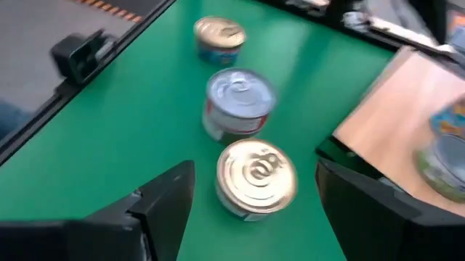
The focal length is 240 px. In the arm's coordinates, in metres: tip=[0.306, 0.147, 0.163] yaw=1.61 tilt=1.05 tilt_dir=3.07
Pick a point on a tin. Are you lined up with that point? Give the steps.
Tin: at (256, 170)
Where the gripper would land if it went straight down: (208, 248)
Offset right in the image ≈ 0.039 m
Offset up in the image ≈ 0.067 m
Image right, in the arm's axes = (cos(yaw), sin(yaw)) = (cos(1.61), sin(1.61)) = (-0.039, 0.999)
Image up, in the arm's axes = (-sin(yaw), cos(yaw)) = (-0.999, -0.039)
Move = offset right * image right + offset up * image up = 0.039 * (-0.039, 0.999) + 0.067 * (-0.999, -0.039) = (-0.068, 0.036) m
Goal = tip + move = (0.306, 0.147) + (-0.068, 0.036) = (0.238, 0.183) m
Length of the move = sqrt((-0.068)^2 + 0.036^2) = 0.077 m
Lined up (within 0.02 m)? 0.077 >= 0.02, so no
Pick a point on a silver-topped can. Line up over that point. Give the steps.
Silver-topped can: at (241, 97)
Where the gripper would land if it went straight down: (208, 248)
Offset right in the image ≈ 0.021 m
Offset up in the image ≈ 0.156 m
Image right, in the arm's axes = (cos(yaw), sin(yaw)) = (cos(1.61), sin(1.61)) = (-0.039, 0.999)
Image up, in the arm's axes = (-sin(yaw), cos(yaw)) = (-0.999, -0.039)
Move = offset right * image right + offset up * image up = 0.021 * (-0.039, 0.999) + 0.156 * (-0.999, -0.039) = (-0.157, 0.015) m
Goal = tip + move = (0.306, 0.147) + (-0.157, 0.015) = (0.149, 0.162) m
Length of the move = sqrt((-0.157)^2 + 0.015^2) = 0.158 m
Already lined up (within 0.02 m)? 0.158 >= 0.02, so no
